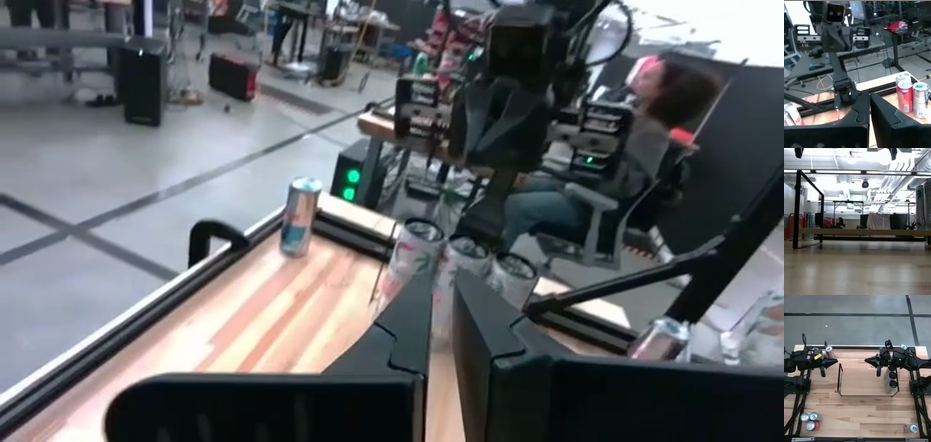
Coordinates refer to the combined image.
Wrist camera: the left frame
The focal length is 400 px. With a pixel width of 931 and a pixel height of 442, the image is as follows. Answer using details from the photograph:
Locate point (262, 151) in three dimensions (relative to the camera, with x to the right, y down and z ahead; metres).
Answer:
(-1.116, -0.617, 3.358)

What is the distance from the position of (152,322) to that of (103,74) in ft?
12.739

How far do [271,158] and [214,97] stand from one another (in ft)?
5.037

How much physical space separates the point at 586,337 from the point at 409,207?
2.214 meters

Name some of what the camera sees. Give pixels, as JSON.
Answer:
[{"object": "person", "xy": [663, 100]}]

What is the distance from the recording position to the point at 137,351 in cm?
46.8

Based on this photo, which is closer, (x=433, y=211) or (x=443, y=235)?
(x=443, y=235)

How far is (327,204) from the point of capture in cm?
92.2

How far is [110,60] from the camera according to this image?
3216 millimetres

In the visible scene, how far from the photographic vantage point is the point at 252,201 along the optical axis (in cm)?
257.3

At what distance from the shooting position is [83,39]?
2.956 metres

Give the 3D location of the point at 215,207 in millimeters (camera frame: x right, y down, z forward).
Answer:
(-1092, -108, 2407)

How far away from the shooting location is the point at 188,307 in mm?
549

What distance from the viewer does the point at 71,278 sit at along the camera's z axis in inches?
64.23

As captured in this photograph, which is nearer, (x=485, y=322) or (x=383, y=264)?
(x=485, y=322)

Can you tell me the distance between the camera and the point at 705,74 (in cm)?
183.8

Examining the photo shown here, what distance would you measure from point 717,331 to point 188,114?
179.40 inches
